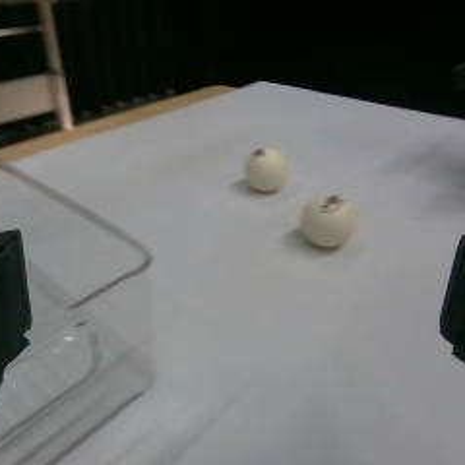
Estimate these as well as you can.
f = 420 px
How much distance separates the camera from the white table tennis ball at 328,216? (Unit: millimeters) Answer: 300 mm
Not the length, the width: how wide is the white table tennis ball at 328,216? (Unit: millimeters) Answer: 40 mm
